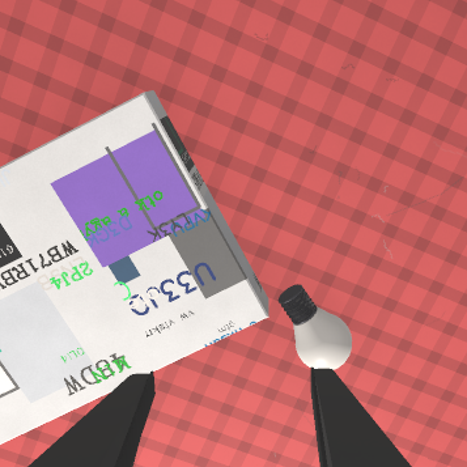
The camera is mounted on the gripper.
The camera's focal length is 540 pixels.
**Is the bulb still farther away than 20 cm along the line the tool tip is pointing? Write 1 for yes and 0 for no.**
0

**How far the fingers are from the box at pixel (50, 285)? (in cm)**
14.9 cm in a straight line.

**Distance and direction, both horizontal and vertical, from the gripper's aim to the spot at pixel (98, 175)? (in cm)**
Shift 6.4 cm left and 2.3 cm up.

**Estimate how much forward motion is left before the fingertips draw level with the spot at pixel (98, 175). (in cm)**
I'd say 11.7 cm.

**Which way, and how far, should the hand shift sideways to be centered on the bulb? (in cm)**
3.0 cm right, roughly.

